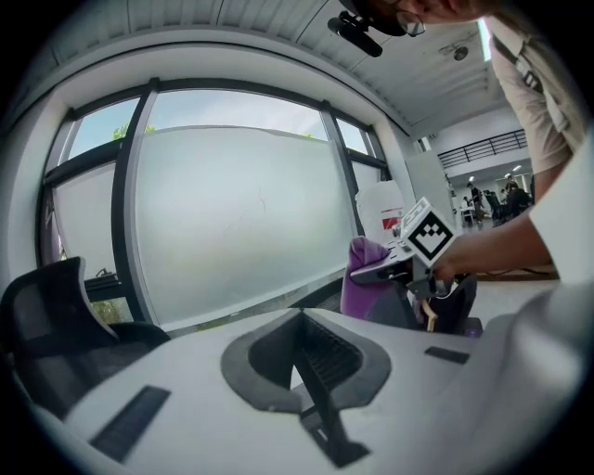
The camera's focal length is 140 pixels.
(1) Report the depth value at the spot at (319, 184).
[a] 706 mm
[b] 1175 mm
Solution: b
(2) Report the depth value at the spot at (284, 127).
[a] 712 mm
[b] 1072 mm
Solution: b
(3) Report the depth value at the spot at (287, 121).
[a] 1915 mm
[b] 3356 mm
[c] 5881 mm
[d] 1093 mm
Solution: d
(4) Report the depth value at the spot at (277, 113).
[a] 488 mm
[b] 1546 mm
[c] 1053 mm
[d] 717 mm
Solution: c
(5) Report the depth value at the spot at (368, 257).
[a] 442 mm
[b] 222 mm
Solution: b
(6) Report the depth value at the spot at (324, 247).
[a] 1139 mm
[b] 631 mm
Solution: a
(7) From where this photo was taken, how far away is the spot at (207, 149)?
[a] 1572 mm
[b] 3253 mm
[c] 760 mm
[d] 6730 mm
Solution: c
